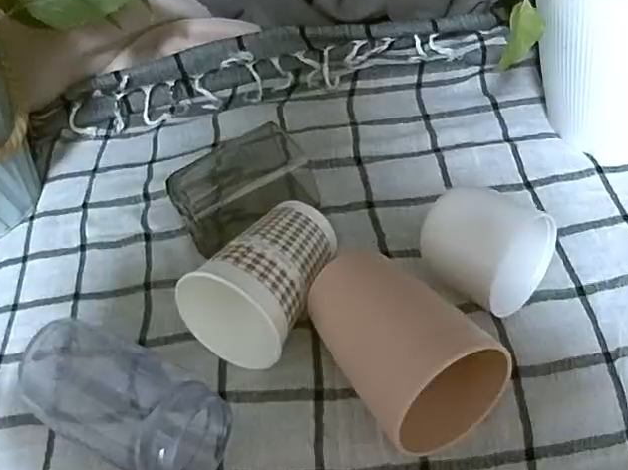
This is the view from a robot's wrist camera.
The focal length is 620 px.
Would the patterned paper cup at (241, 305) have to move rightward in the image to sit directly above or below the white cup at (484, 242)?
yes
From the camera's spot, on which side of the patterned paper cup at (241, 305) should I tell someone to look for the white cup at (484, 242), left or right?
right
